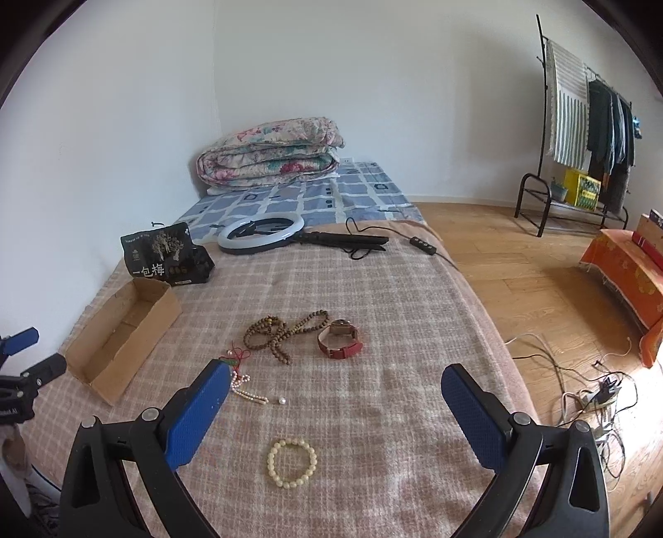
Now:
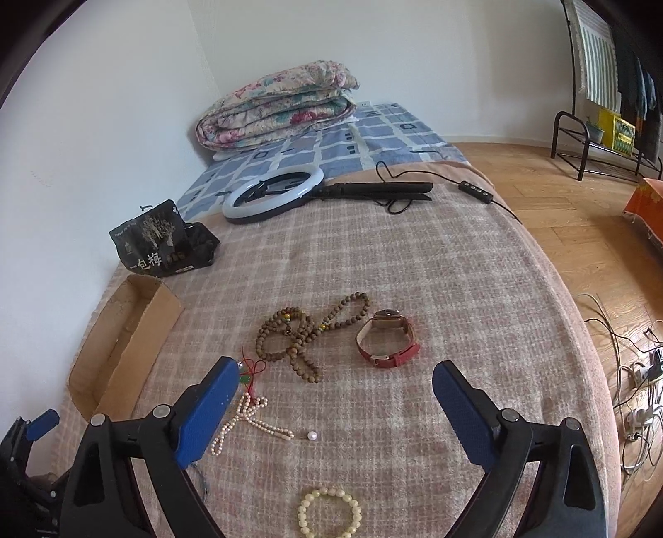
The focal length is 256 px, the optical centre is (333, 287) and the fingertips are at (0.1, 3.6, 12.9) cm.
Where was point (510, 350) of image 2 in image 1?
[431, 353]
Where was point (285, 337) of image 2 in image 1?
[266, 336]
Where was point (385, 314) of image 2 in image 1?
[339, 323]
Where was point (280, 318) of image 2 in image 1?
[263, 323]
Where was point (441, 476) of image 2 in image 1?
[376, 431]
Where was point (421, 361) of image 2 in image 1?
[363, 356]
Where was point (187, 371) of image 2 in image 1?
[184, 356]
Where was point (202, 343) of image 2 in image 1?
[198, 338]
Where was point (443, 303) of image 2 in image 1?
[382, 320]
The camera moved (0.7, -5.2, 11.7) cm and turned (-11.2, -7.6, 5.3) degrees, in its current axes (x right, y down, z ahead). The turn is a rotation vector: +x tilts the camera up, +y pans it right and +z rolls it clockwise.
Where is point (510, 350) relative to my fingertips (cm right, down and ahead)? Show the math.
Same point in image 1: (431, 353)
Lens distortion: too large to triangulate
Depth by eye ≈ 21.2 cm
Right of the camera ≈ 18.3 cm
Down from the camera ≈ 6.6 cm
Offset = (right, down, depth) - fingertips = (18.3, 6.6, 21.2) - (0.1, 3.6, 12.9) = (18.2, 3.0, 8.3) cm
Between the fingers? no
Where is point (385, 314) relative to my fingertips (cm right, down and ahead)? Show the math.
Same point in image 1: (339, 323)
Lens distortion: small
With the camera's turn undone = (339, 323) rotated by (11.2, 7.6, -5.3) degrees = (374, 271)
Disparity in y = 271 - 314 = -43 px
Pixels from centre = 271 - 287 = -16 px
Depth = (focal length × move down - pixels from centre × move ahead) / disparity = (256 × (-5.2) - (-16) × 11.7) / (-43) = (-1331.2 - (-187.2)) / (-43) = -1144 / (-43) = 26.6 cm
Right of the camera ≈ 5.5 cm
Down from the camera ≈ 2.9 cm
Offset = (right, down, depth) - fingertips = (5.5, 2.9, 26.6) - (0.1, 3.6, 12.9) = (5.4, -0.7, 13.7) cm
Between the fingers? no
